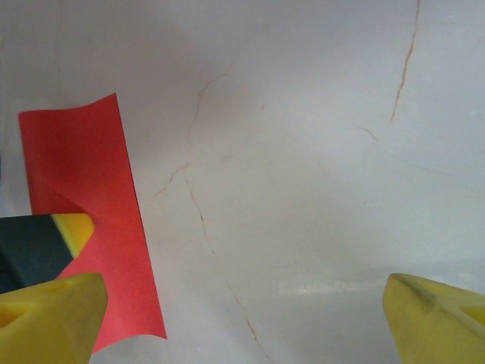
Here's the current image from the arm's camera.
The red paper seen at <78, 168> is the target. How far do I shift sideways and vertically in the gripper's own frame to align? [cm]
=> Go 14.9 cm left and 3.6 cm down.
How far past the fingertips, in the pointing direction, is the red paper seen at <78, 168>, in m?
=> Approx. 0.172 m.
